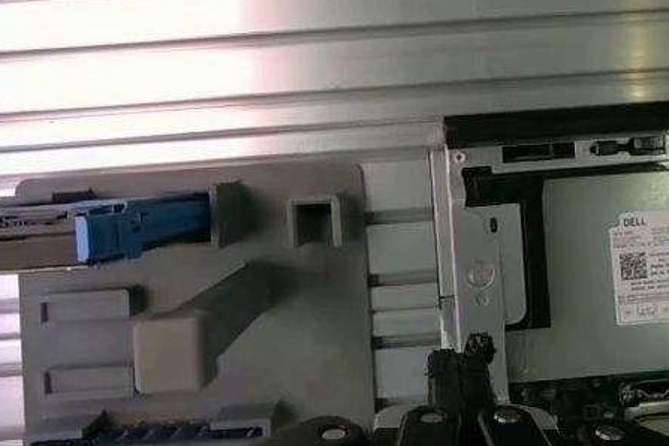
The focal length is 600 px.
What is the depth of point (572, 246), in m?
0.224
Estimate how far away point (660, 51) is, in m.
0.386
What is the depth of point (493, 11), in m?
0.385
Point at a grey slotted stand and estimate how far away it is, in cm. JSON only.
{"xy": [217, 340], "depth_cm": 25.7}
